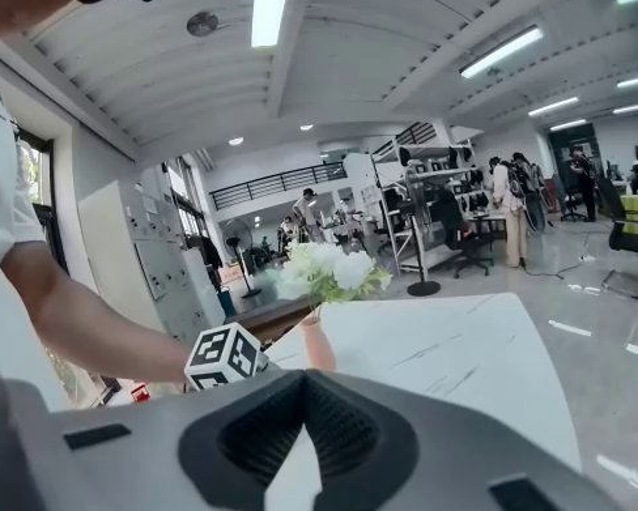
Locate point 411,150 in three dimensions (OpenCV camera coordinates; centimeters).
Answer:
(131.3, -149.6, 254.5)

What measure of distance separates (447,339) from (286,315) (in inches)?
85.85

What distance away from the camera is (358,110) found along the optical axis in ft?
9.246

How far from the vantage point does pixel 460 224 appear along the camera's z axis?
2513 mm

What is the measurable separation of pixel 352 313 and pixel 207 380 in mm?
561

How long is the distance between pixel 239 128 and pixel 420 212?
2.593 m

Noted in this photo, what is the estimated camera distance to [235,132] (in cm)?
226.9

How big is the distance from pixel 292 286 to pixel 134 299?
144.4 cm

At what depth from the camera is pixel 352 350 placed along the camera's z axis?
466 millimetres

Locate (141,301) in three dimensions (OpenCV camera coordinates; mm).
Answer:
(-1216, 295, 1037)

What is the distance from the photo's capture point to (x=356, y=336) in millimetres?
527

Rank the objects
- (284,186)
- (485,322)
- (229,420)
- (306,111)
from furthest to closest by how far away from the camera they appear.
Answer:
(284,186) → (306,111) → (485,322) → (229,420)

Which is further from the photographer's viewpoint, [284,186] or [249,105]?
[284,186]

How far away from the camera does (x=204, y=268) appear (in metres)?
2.348

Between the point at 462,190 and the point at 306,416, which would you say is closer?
the point at 306,416

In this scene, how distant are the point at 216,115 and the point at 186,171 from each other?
2.671 m

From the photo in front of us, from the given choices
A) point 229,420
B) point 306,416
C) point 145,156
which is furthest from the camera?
point 145,156

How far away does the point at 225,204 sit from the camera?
4238 millimetres

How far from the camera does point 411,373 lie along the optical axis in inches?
13.24

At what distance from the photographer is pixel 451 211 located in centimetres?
259.7

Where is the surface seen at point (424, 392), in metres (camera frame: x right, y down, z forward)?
(0.190, 0.238, 0.281)

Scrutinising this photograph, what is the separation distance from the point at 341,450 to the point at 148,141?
331.3cm

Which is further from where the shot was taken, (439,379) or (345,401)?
(439,379)
